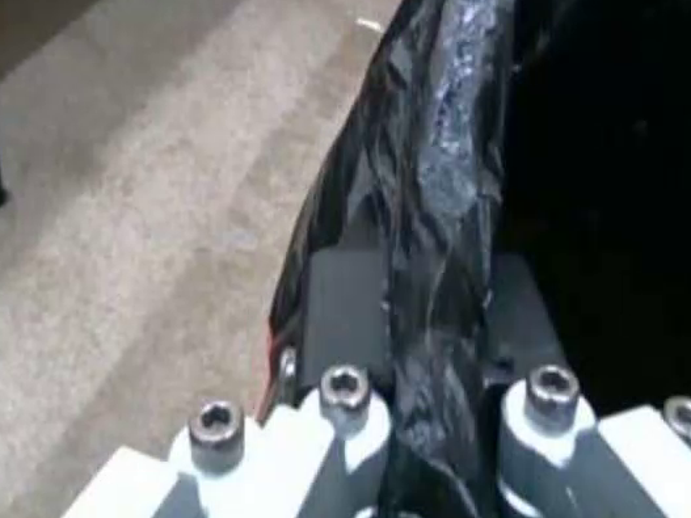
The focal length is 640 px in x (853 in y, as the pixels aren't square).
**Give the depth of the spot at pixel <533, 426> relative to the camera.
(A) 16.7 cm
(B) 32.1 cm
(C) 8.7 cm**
C

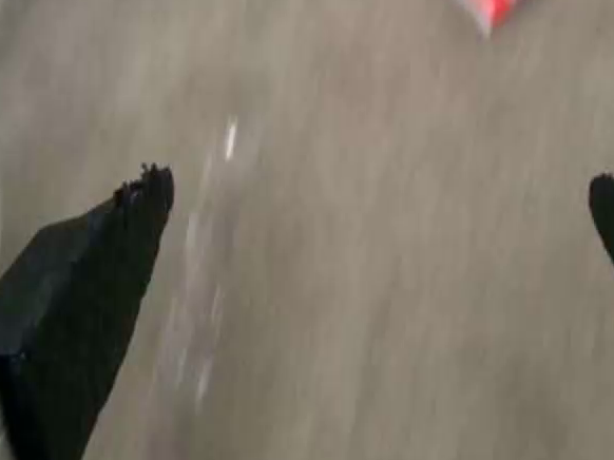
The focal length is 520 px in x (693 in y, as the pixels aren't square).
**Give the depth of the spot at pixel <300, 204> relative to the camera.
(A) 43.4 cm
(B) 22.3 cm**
A

